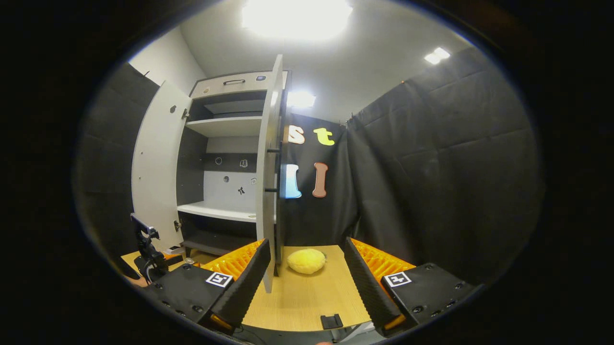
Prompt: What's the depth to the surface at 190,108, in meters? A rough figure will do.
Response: 0.54

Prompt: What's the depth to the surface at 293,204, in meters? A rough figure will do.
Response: 1.23

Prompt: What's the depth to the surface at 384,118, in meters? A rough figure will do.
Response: 1.01

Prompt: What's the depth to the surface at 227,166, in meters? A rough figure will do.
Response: 0.82

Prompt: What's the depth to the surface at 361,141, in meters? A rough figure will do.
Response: 1.37

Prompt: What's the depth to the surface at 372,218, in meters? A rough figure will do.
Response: 1.06

